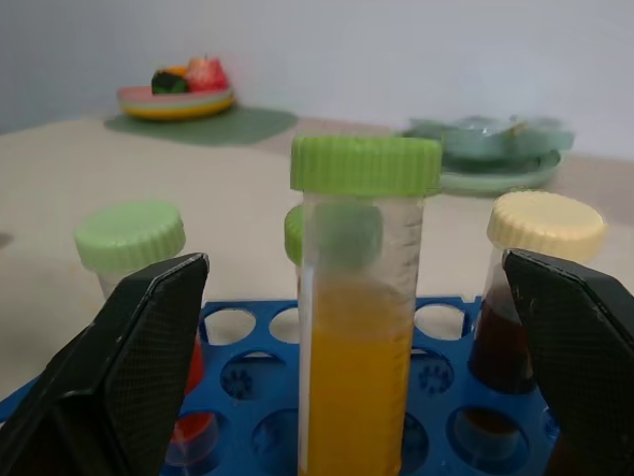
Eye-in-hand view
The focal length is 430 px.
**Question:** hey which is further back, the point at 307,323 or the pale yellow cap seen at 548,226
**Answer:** the pale yellow cap seen at 548,226

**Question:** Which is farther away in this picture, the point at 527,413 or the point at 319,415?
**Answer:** the point at 527,413

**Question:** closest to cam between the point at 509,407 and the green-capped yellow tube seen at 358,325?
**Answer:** the green-capped yellow tube seen at 358,325

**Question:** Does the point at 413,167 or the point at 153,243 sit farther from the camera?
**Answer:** the point at 153,243

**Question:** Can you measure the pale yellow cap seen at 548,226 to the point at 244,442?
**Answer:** 12.4 centimetres

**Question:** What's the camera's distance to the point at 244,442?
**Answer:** 14.8 centimetres

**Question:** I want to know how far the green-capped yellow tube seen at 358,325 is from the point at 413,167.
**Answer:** 3.7 centimetres

